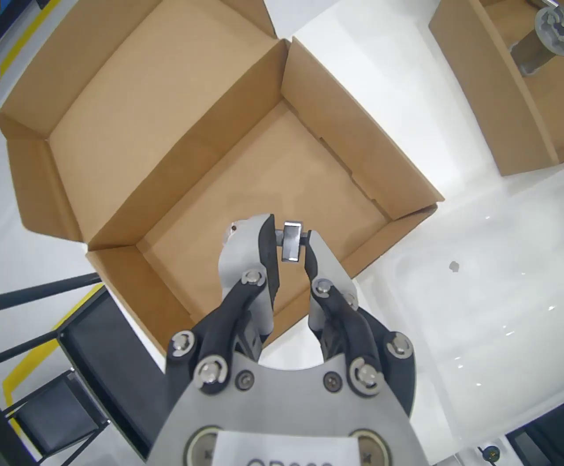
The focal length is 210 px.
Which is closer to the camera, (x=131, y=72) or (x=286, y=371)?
(x=286, y=371)

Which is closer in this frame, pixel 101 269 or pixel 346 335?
pixel 346 335

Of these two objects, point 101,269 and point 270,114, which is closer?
point 101,269

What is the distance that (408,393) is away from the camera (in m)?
0.059

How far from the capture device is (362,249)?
244mm

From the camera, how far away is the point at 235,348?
0.075 m

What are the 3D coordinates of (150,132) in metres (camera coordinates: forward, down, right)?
(0.223, -0.111, -0.136)

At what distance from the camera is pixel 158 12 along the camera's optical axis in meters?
0.239

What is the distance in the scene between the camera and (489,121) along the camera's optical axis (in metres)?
0.215

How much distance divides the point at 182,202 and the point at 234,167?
87 millimetres

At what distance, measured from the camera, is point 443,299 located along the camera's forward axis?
0.251 metres

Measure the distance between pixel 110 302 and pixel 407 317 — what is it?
23.70 inches

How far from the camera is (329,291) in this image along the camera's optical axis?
0.296 feet

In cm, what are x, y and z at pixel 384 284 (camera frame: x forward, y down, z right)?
(25.9, 6.1, 13.5)

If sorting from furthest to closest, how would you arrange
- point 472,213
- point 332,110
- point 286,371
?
point 472,213 → point 332,110 → point 286,371

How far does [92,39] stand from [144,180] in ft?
0.670

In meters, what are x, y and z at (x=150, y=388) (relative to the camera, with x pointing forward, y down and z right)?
(0.491, 0.375, -0.306)

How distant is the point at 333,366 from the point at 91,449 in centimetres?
216.5

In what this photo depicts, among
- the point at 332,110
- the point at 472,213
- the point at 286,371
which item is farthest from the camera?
the point at 472,213

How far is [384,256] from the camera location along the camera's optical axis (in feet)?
0.841

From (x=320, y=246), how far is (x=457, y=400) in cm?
33.1

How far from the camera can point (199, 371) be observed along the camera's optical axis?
59mm

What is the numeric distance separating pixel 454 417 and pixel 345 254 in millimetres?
271
